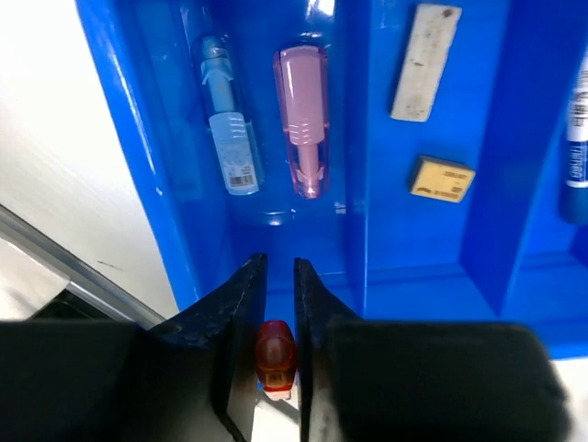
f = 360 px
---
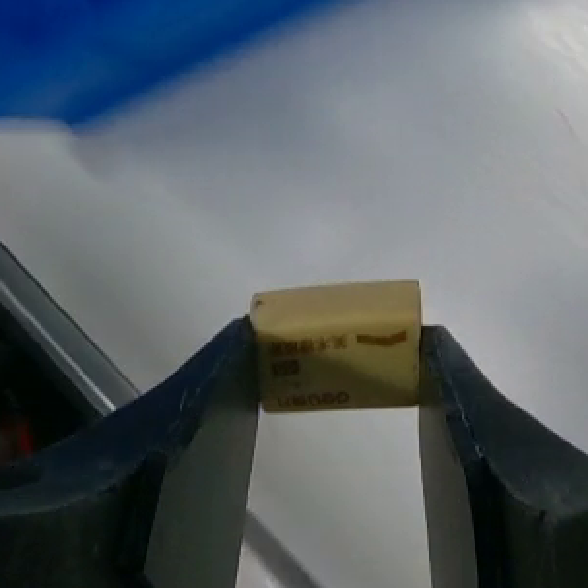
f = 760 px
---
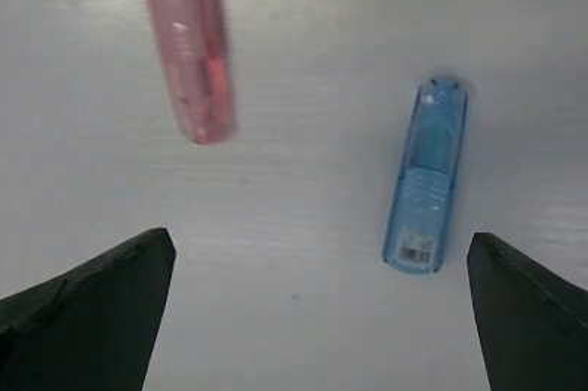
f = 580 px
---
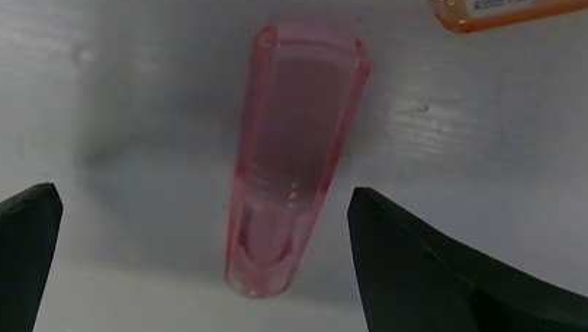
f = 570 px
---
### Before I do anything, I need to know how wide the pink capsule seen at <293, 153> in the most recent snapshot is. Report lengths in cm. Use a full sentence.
To fit around the pink capsule seen at <293, 153> in the most recent snapshot, the fingers should spread 2.6 cm.

